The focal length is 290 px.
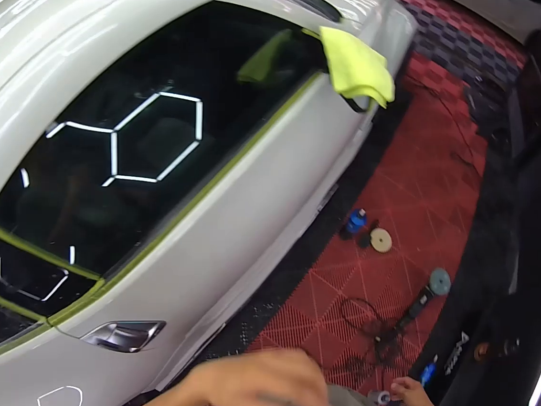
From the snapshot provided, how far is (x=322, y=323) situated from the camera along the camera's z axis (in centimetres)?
136.4

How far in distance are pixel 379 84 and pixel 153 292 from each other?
70.7 cm

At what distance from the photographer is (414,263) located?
4.963 feet

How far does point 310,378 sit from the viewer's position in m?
0.213

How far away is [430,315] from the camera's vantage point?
4.430ft

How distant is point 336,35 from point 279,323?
1.264m

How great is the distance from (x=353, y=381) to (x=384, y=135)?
1.538 metres

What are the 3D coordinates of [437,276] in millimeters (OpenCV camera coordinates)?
(877, 373, 1305)

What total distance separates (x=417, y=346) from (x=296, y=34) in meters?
1.540

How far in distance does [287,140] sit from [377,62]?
31.7 centimetres

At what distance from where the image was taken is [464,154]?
192.9cm

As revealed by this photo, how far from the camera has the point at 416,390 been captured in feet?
1.636

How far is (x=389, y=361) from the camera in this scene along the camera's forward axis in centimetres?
125.8

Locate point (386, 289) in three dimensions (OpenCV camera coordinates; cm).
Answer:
(63.2, 45.5, 143.9)

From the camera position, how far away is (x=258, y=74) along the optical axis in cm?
79.8

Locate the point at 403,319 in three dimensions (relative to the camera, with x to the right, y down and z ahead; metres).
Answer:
(0.708, 0.590, 1.319)

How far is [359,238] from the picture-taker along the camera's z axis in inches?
61.71
